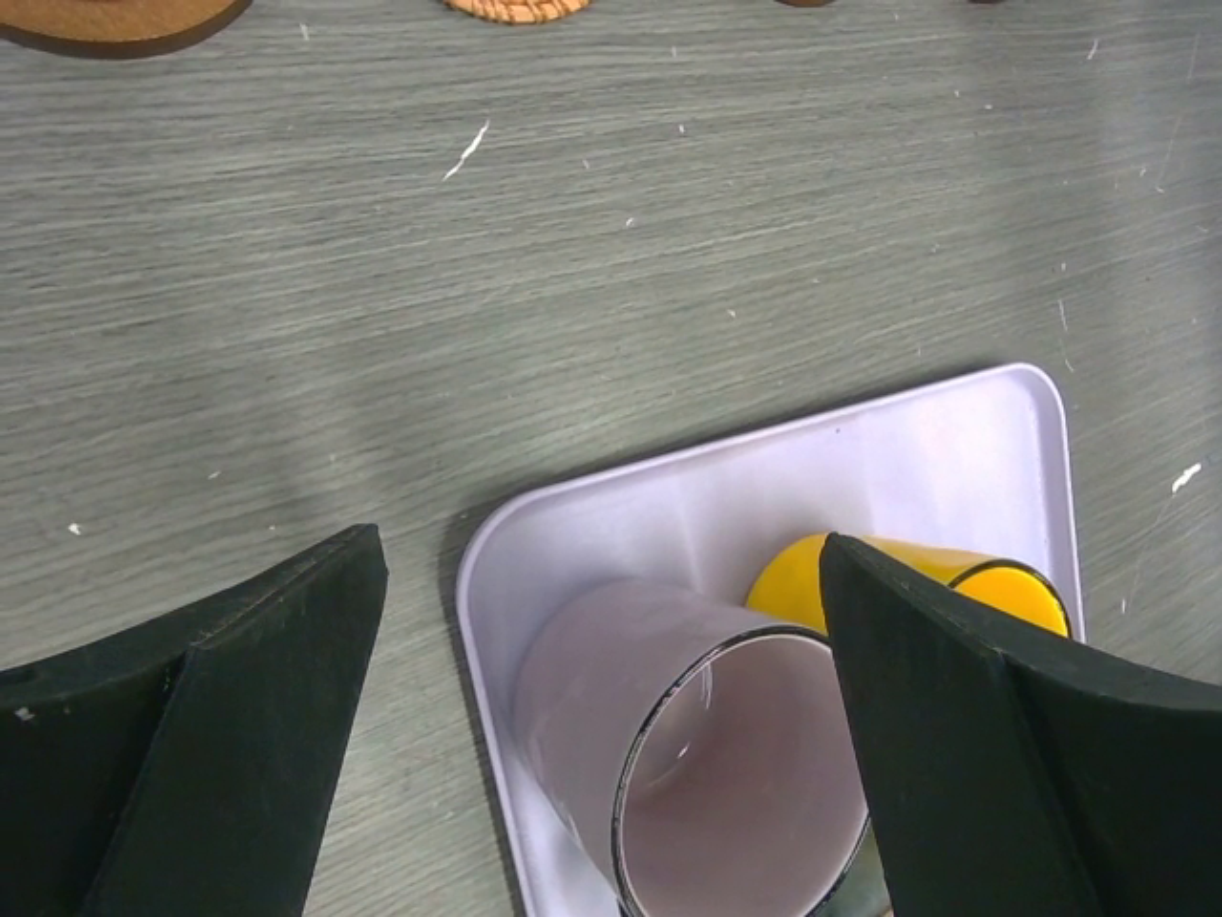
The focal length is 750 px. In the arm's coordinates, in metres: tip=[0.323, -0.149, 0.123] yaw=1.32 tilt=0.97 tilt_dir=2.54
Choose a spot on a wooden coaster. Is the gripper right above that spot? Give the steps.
Wooden coaster: at (117, 39)
Where the gripper would land: (457, 512)
Offset right in the image ≈ -0.094 m
Offset up in the image ≈ 0.125 m
Image right, in the arm's axes = (cos(yaw), sin(yaw)) = (cos(1.32), sin(1.32)) = (0.248, 0.969)
Image up, in the arm's axes = (-sin(yaw), cos(yaw)) = (-0.969, 0.248)
Move = offset right × image right + offset up × image up = -0.094 × (0.248, 0.969) + 0.125 × (-0.969, 0.248) = (-0.144, -0.060) m
Goal = tip + move = (0.323, -0.149) + (-0.144, -0.060) = (0.179, -0.209) m
Distance to move = √((-0.144)² + (-0.060)²) = 0.156 m
Lined up (within 0.02 m)? 0.156 ≥ 0.02, so no
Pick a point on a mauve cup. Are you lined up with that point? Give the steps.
Mauve cup: at (680, 725)
Where the gripper would land: (457, 512)
Offset right in the image ≈ 0.082 m
Offset up in the image ≈ -0.079 m
Image right, in the arm's axes = (cos(yaw), sin(yaw)) = (cos(1.32), sin(1.32)) = (0.248, 0.969)
Image up, in the arm's axes = (-sin(yaw), cos(yaw)) = (-0.969, 0.248)
Move = offset right × image right + offset up × image up = 0.082 × (0.248, 0.969) + (-0.079) × (-0.969, 0.248) = (0.097, 0.060) m
Goal = tip + move = (0.323, -0.149) + (0.097, 0.060) = (0.420, -0.089) m
Distance to move = √(0.097² + 0.060²) = 0.114 m
Lined up (within 0.02 m)? 0.114 ≥ 0.02, so no
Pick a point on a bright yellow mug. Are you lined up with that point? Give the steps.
Bright yellow mug: at (1012, 587)
Where the gripper would land: (457, 512)
Offset right in the image ≈ 0.163 m
Offset up in the image ≈ -0.023 m
Image right, in the arm's axes = (cos(yaw), sin(yaw)) = (cos(1.32), sin(1.32)) = (0.248, 0.969)
Image up, in the arm's axes = (-sin(yaw), cos(yaw)) = (-0.969, 0.248)
Move = offset right × image right + offset up × image up = 0.163 × (0.248, 0.969) + (-0.023) × (-0.969, 0.248) = (0.063, 0.152) m
Goal = tip + move = (0.323, -0.149) + (0.063, 0.152) = (0.386, 0.003) m
Distance to move = √(0.063² + 0.152²) = 0.165 m
Lined up (within 0.02 m)? 0.165 ≥ 0.02, so no
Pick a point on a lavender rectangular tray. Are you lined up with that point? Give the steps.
Lavender rectangular tray: at (957, 463)
Where the gripper would land: (457, 512)
Offset right in the image ≈ 0.235 m
Offset up in the image ≈ 0.018 m
Image right, in the arm's axes = (cos(yaw), sin(yaw)) = (cos(1.32), sin(1.32)) = (0.248, 0.969)
Image up, in the arm's axes = (-sin(yaw), cos(yaw)) = (-0.969, 0.248)
Move = offset right × image right + offset up × image up = 0.235 × (0.248, 0.969) + 0.018 × (-0.969, 0.248) = (0.041, 0.232) m
Goal = tip + move = (0.323, -0.149) + (0.041, 0.232) = (0.364, 0.083) m
Distance to move = √(0.041² + 0.232²) = 0.236 m
Lined up (within 0.02 m)? 0.236 ≥ 0.02, so no
